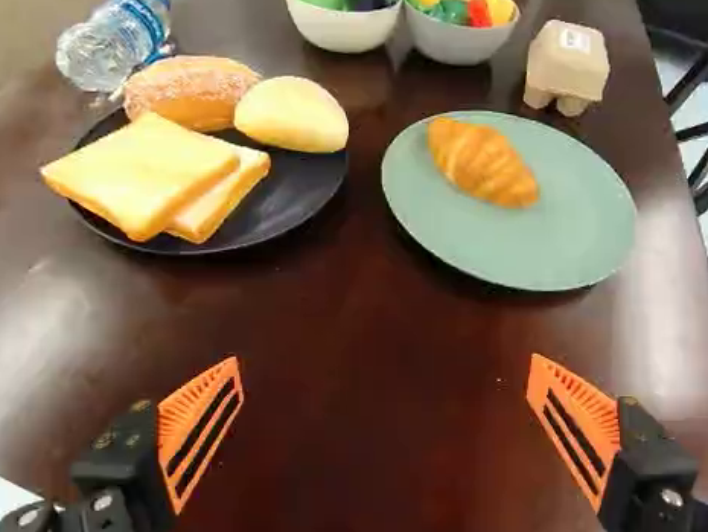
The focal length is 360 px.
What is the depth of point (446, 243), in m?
0.32
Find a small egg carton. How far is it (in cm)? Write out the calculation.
Pixel: (567, 64)
Opposite edges: (527, 60), (606, 78)
Apparent size = sqrt((606 - 527)^2 + (78 - 60)^2) = 81 px
True size ≈ 9.8 cm
Depth = focal length * true size / apparent size = 360 * 9.8 / 81 = 43.6 cm
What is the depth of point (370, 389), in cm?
25.4
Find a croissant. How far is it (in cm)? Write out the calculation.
Pixel: (484, 165)
Opposite edges: (454, 184), (508, 142)
Apparent size = sqrt((508 - 454)^2 + (184 - 142)^2) = 68 px
True size ≈ 6.6 cm
Depth = focal length * true size / apparent size = 360 * 6.6 / 68 = 34.9 cm
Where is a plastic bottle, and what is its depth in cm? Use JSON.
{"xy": [114, 41], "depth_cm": 39.8}
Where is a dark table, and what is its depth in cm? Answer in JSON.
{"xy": [340, 509], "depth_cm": 21.2}
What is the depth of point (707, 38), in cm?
233.7
